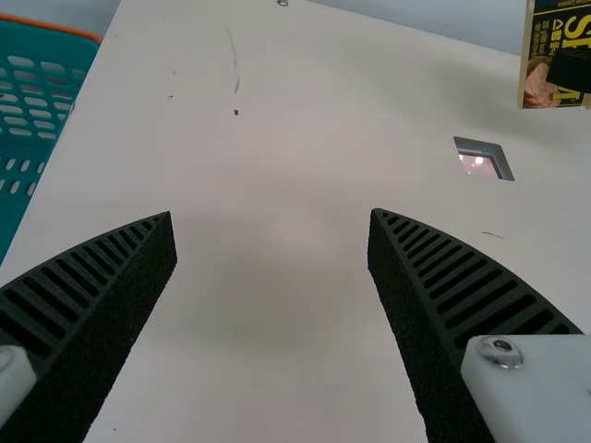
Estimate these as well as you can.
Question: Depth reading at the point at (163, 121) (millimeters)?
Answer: It's roughly 306 mm from the lens.

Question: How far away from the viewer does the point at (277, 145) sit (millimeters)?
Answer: 325 mm.

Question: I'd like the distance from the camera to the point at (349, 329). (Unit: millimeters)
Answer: 256 mm, roughly.

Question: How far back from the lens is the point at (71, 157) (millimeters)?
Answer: 266 mm, roughly.

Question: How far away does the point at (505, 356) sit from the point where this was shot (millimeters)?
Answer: The depth is 66 mm.

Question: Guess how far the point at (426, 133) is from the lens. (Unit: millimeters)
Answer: 388 mm, roughly.

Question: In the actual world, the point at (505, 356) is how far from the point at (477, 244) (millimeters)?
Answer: That's roughly 294 mm.

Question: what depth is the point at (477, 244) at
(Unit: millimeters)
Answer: 330 mm from the camera.

